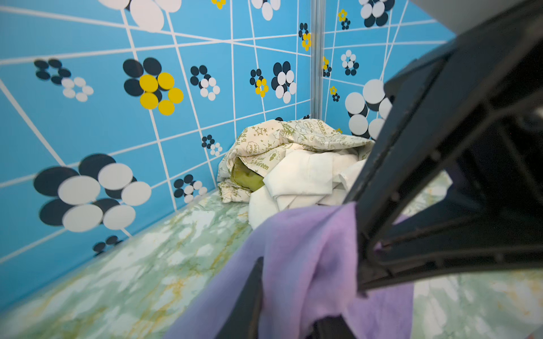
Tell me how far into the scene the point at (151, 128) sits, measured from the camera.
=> 42.6 cm
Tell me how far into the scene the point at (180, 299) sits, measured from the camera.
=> 31.3 cm
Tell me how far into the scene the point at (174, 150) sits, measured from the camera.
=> 47.4 cm
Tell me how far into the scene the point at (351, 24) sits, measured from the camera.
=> 62.8 cm
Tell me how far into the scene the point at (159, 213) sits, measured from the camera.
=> 48.6 cm
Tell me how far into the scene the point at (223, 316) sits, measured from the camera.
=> 10.3 cm
